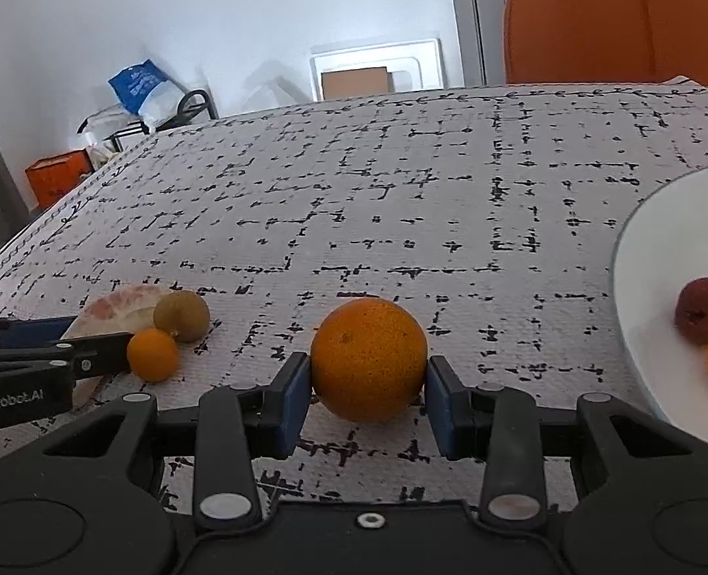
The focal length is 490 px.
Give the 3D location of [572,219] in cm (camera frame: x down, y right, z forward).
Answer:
(-3.5, 11.7, 24.5)

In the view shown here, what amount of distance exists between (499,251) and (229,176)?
0.239m

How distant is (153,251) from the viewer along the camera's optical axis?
304 mm

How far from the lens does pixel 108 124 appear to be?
1.826m

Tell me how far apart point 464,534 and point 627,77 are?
0.710m

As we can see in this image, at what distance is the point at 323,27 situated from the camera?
1.547 meters

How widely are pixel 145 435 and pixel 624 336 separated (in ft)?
0.427

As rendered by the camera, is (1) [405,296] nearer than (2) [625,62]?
Yes

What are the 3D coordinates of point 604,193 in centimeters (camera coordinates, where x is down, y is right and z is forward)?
(-5.2, 14.4, 25.4)

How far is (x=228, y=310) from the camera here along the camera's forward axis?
249mm

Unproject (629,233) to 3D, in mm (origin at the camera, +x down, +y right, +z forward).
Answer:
(-19, 107, 170)

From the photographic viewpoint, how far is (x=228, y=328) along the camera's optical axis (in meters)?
0.236

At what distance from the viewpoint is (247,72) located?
5.673ft

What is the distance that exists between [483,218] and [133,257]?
22.4 centimetres

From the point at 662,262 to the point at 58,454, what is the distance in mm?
202

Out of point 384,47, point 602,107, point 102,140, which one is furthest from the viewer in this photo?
point 102,140

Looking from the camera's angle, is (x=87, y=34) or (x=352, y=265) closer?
(x=352, y=265)

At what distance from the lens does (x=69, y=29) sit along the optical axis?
1.735 m

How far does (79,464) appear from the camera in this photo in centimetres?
6.4

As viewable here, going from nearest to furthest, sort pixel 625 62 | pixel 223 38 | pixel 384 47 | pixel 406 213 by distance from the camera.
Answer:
pixel 406 213 < pixel 625 62 < pixel 384 47 < pixel 223 38

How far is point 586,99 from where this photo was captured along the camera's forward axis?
0.367 m

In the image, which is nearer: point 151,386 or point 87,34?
point 151,386

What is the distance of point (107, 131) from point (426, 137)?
6.341 feet
